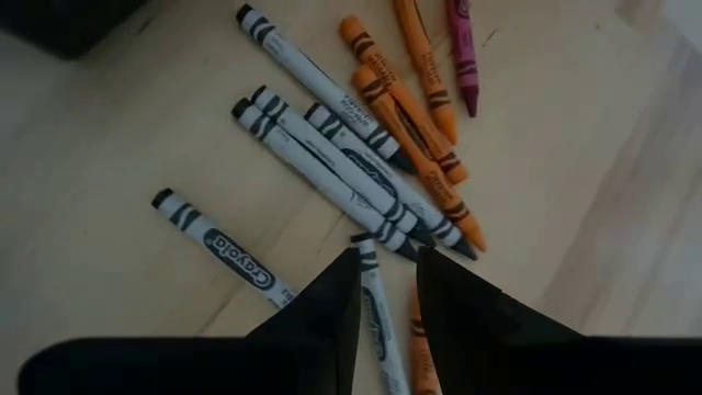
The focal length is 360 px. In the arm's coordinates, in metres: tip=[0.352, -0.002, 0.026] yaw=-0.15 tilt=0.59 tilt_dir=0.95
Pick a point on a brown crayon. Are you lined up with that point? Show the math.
Brown crayon: pixel (352, 29)
Where the gripper would land: (361, 258)
Error right in the picture ≈ -0.005 m
Error up in the picture ≈ 0.092 m
Picture right, in the arm's axes = (cos(yaw), sin(yaw)) = (cos(-0.15), sin(-0.15)) = (0.989, -0.149)
Picture up, in the arm's axes = (-sin(yaw), cos(yaw)) = (0.149, 0.989)
Move = error right · picture right + error up · picture up = -0.005 · (0.989, -0.149) + 0.092 · (0.149, 0.989) = (0.009, 0.092) m
Target = tip + move = (0.352, -0.002) + (0.009, 0.092) = (0.361, 0.090) m
Length of the move = √(0.009² + 0.092²) = 0.092 m
Lined up (within 0.02 m)? 0.092 ≥ 0.02, so no
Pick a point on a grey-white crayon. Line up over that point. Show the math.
Grey-white crayon: pixel (252, 119)
Where the gripper would land: (361, 258)
Error right in the picture ≈ -0.042 m
Error up in the picture ≈ 0.050 m
Picture right, in the arm's axes = (cos(yaw), sin(yaw)) = (cos(-0.15), sin(-0.15)) = (0.989, -0.149)
Picture up, in the arm's axes = (-sin(yaw), cos(yaw)) = (0.149, 0.989)
Move = error right · picture right + error up · picture up = -0.042 · (0.989, -0.149) + 0.050 · (0.149, 0.989) = (-0.034, 0.056) m
Target = tip + move = (0.352, -0.002) + (-0.034, 0.056) = (0.318, 0.054) m
Length of the move = √((-0.034)² + 0.056²) = 0.066 m
Already lined up (within 0.02 m)? 0.066 ≥ 0.02, so no
